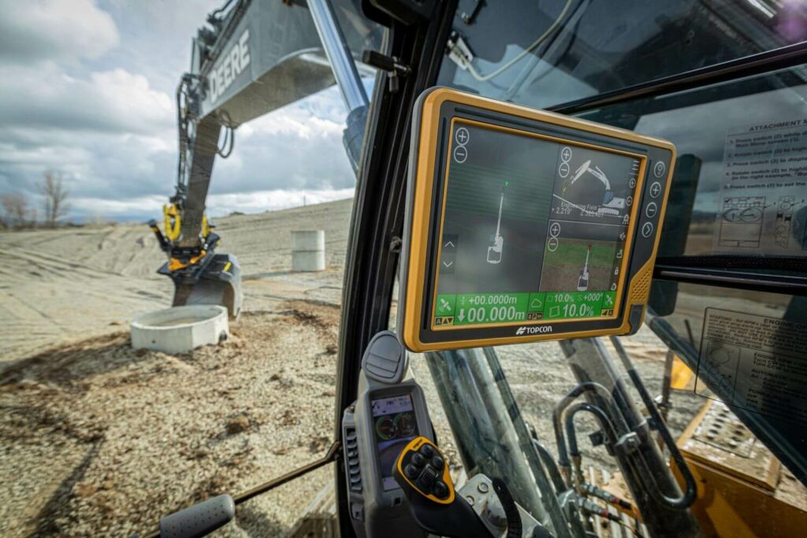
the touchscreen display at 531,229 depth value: 16.5 in
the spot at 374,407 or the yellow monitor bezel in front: the yellow monitor bezel
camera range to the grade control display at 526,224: 16.4 in
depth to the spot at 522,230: 16.4 in
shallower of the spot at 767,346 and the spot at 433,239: the spot at 433,239
